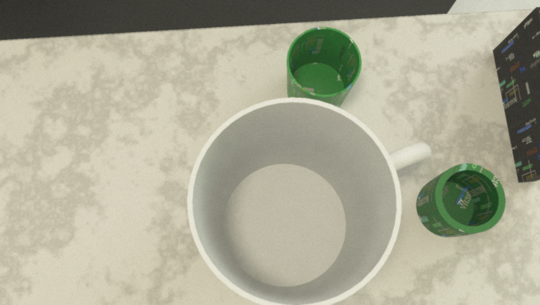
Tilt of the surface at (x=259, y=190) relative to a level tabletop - 0°
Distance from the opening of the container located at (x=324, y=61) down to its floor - 50 mm
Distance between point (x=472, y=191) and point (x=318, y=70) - 135 mm
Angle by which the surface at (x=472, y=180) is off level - 89°
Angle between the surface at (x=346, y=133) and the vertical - 0°
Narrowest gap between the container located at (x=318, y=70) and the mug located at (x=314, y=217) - 27 mm
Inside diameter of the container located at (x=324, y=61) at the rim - 44 mm
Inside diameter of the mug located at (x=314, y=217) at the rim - 95 mm
